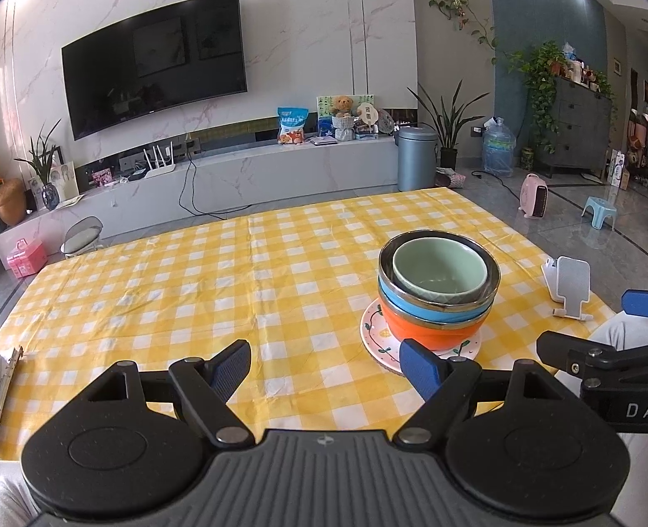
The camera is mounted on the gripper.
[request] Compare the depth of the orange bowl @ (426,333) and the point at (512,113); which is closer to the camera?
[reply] The orange bowl @ (426,333)
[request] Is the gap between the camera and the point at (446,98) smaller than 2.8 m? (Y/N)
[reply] Y
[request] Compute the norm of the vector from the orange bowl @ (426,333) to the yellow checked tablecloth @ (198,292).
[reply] 0.36 m
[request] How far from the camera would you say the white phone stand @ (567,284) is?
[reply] 0.37 m
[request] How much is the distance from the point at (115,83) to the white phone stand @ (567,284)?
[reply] 2.26 m
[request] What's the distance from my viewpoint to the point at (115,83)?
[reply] 1.37 m
